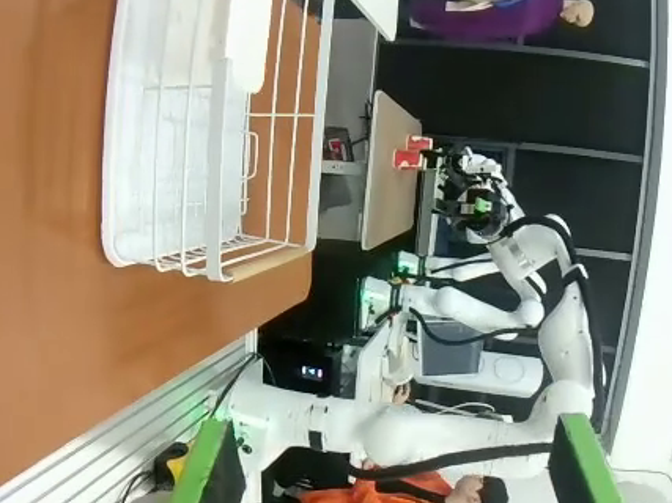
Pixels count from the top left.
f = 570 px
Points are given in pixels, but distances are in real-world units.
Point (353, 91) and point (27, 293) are 2.52 meters apart.
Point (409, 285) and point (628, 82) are 1.86 meters apart.
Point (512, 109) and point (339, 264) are 1.77 meters apart.
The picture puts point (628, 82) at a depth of 2.91 meters.
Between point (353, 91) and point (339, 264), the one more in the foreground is point (339, 264).
